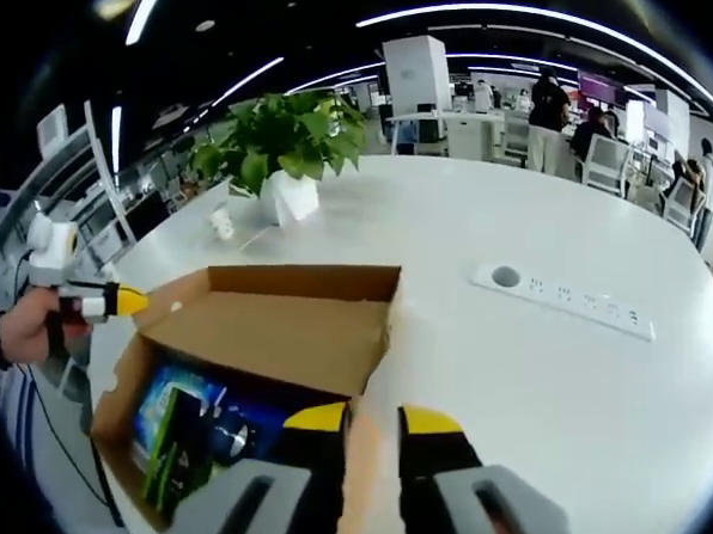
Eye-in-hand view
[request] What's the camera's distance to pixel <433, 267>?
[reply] 0.338 m
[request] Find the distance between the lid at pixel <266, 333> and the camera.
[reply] 0.222 m
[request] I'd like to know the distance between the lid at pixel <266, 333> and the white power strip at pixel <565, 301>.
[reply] 0.348 m
